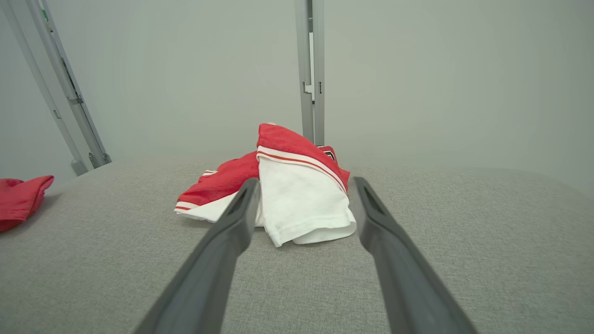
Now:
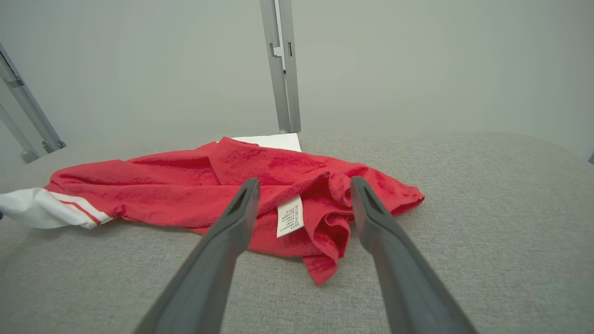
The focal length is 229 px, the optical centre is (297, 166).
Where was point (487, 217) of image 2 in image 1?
[492, 239]
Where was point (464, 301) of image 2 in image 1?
[469, 300]
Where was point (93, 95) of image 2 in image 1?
[142, 115]
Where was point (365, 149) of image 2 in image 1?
[387, 177]
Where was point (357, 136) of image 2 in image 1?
[379, 166]
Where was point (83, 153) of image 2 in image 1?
[141, 166]
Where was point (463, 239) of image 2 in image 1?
[471, 254]
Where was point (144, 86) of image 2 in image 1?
[188, 111]
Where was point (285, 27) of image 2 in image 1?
[317, 68]
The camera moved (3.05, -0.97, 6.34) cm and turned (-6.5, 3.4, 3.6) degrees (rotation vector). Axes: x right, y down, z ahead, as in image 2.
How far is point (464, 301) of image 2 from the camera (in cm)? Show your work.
Same point in image 1: (469, 300)
Lens distortion: small
Corrected for the turn = (469, 300) rotated by (6.5, -3.4, -3.6) degrees = (447, 253)
Shift in y = 253 − 301 = -48 px
Pixels from centre = 253 − 166 = 87 px
Depth = (focal length × move down − pixels from centre × move ahead) / shift = (229 × (-0.97) − 87 × 6.34) / (-48) = (-222.13 − 551.58) / (-48) = -773.71 / (-48) = 16.1 cm
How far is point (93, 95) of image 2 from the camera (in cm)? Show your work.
Same point in image 1: (142, 115)
Lens distortion: too large to triangulate
Estimated depth ≈ 79.8 cm
